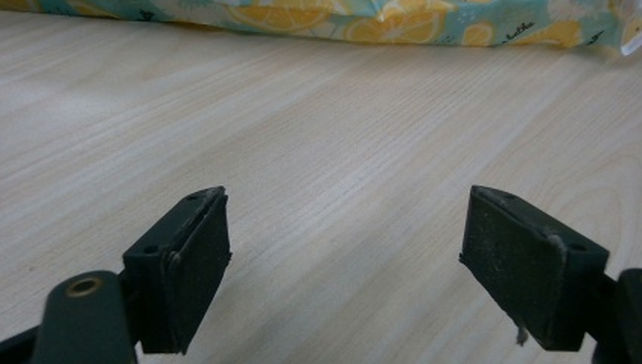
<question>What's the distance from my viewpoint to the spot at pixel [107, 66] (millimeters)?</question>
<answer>162 millimeters</answer>
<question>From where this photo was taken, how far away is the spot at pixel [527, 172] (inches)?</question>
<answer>6.4 inches</answer>
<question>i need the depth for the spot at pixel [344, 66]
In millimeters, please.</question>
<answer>186 millimeters</answer>
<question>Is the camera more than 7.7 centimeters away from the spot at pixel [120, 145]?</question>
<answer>yes</answer>
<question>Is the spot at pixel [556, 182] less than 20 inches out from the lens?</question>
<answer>yes</answer>
